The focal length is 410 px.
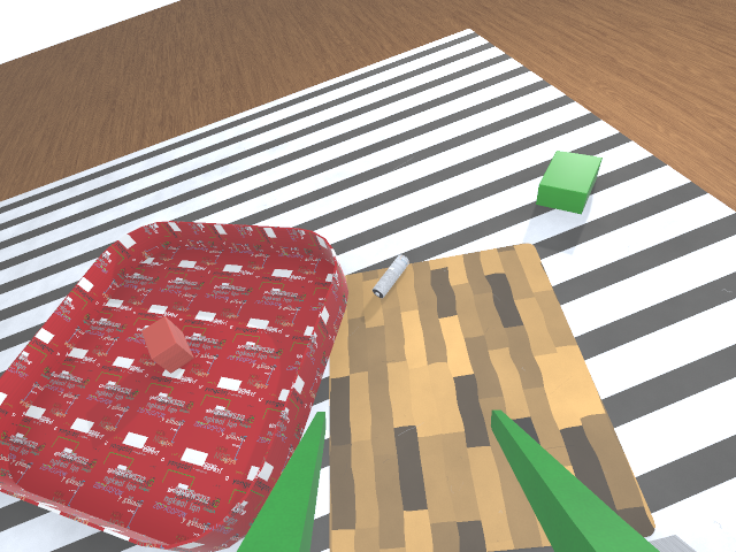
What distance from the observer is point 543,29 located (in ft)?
6.725

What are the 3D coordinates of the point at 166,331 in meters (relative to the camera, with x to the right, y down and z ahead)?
(-0.199, 0.055, 0.401)

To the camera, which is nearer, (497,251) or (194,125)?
(497,251)

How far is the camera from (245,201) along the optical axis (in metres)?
0.565

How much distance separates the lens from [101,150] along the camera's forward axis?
2238 mm

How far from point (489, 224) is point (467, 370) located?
0.175m

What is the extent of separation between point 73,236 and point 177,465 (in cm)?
43.0

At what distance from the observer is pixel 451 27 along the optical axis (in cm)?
228.0

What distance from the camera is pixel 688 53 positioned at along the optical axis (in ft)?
5.508

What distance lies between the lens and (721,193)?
1220 millimetres

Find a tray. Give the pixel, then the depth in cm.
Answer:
[190,419], 37.4 cm

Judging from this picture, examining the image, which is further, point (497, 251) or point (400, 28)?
point (400, 28)

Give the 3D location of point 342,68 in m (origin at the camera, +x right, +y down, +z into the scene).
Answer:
(-0.143, -1.145, 2.244)

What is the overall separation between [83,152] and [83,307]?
7.597 feet

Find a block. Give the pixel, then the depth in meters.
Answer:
(167, 345), 0.390 meters

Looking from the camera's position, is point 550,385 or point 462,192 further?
point 462,192

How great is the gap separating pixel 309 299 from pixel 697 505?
34.6 cm

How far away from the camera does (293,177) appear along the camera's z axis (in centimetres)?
57.6

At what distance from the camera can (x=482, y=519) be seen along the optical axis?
0.932 feet

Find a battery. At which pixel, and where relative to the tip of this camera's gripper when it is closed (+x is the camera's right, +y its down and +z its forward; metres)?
(390,276), offset (0.006, -0.058, 0.248)
